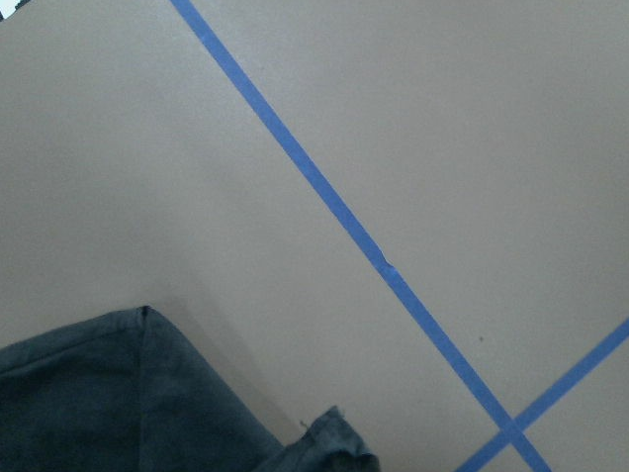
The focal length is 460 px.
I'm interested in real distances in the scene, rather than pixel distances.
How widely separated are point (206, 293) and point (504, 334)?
19.5 centimetres

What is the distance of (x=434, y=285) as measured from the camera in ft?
0.98

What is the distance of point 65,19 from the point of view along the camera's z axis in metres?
0.29

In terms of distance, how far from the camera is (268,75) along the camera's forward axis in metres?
0.30

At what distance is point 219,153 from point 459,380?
213 millimetres

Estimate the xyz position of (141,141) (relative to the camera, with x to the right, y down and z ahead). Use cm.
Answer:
(-11.0, -6.1, 29.2)

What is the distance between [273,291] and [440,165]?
0.451 feet

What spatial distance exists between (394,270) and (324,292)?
0.05 metres

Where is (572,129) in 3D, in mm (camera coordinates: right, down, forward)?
(175, -73, 309)

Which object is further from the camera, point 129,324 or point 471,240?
point 471,240

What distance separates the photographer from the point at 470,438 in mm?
293

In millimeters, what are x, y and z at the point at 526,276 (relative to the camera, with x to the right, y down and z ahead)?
(140, 27, 302)

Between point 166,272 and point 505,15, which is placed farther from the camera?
point 505,15

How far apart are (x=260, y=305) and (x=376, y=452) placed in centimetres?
11.8

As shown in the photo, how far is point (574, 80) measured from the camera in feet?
1.02

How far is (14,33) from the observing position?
29.0cm

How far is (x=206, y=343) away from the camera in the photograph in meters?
0.29

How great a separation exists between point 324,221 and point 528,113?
15.7 centimetres

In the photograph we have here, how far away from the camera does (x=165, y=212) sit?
0.952 ft

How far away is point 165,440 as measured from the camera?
272 millimetres
